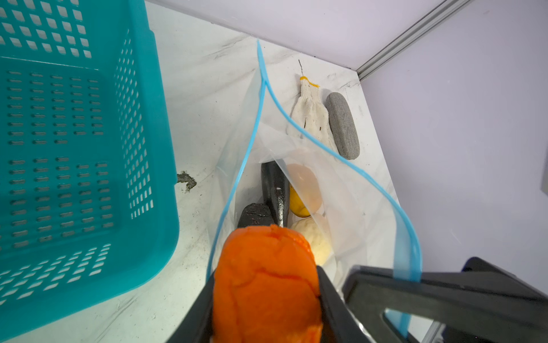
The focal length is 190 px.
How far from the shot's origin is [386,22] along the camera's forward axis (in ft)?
1.668

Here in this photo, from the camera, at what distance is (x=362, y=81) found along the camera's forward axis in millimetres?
690

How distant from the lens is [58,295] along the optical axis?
0.367 feet

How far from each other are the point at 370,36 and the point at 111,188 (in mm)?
676

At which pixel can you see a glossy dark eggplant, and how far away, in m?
(274,187), 0.287 m

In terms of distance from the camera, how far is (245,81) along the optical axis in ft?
1.208

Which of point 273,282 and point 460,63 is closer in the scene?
point 273,282

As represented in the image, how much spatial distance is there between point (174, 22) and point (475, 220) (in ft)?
2.597

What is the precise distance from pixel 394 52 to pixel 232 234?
747 mm

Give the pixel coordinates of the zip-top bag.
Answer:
(341, 193)

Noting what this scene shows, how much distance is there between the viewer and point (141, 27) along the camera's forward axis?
17.6cm

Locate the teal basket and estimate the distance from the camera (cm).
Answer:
(88,149), 21.4 cm

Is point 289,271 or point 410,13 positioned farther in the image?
point 410,13

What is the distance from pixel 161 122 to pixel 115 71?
133 millimetres

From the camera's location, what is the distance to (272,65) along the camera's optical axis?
42.1 centimetres

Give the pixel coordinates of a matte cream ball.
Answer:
[314, 240]

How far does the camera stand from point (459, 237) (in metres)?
0.523

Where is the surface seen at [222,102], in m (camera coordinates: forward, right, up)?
(0.328, -0.080, 0.106)

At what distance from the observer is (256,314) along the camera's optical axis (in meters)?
0.064

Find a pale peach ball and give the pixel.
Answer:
(305, 183)

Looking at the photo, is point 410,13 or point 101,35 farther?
point 410,13

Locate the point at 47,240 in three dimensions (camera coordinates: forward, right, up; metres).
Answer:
(0.181, -0.209, -0.063)
